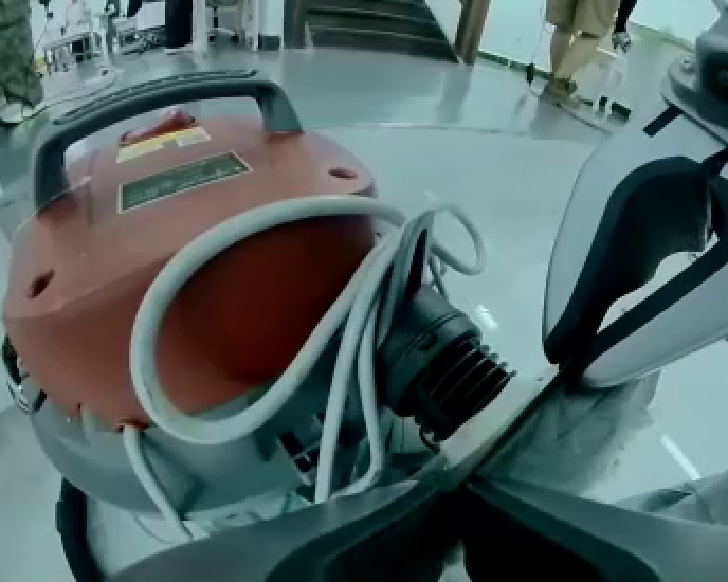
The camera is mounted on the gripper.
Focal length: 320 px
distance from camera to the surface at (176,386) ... 0.118 m
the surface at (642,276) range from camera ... 0.114 m
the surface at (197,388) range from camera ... 0.123 m
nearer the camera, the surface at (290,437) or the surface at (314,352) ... the surface at (314,352)
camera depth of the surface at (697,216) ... 0.087 m
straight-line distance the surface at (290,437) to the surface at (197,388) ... 0.062 m
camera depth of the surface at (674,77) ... 0.078 m
